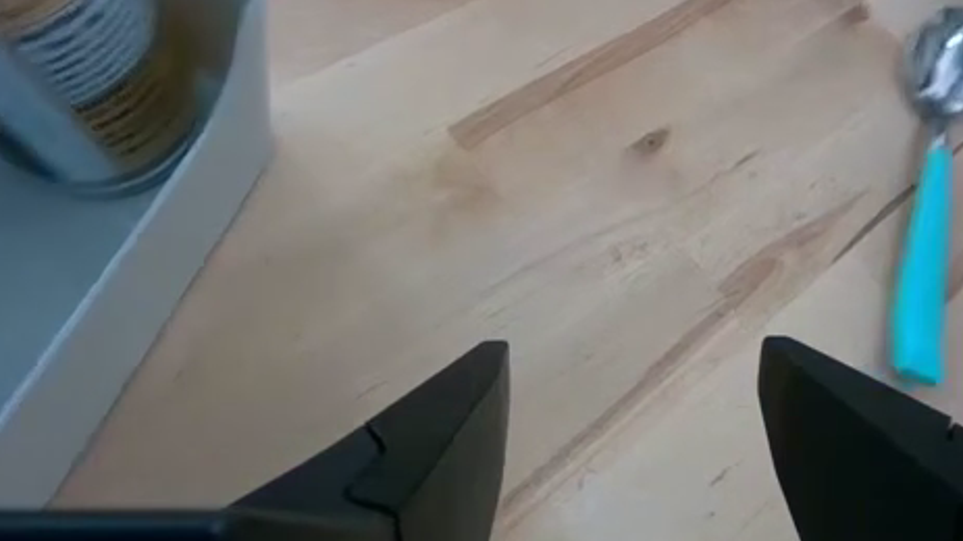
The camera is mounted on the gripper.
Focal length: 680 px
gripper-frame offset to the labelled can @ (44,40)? 12.6 cm to the left, 4.8 cm up and 5.4 cm forward
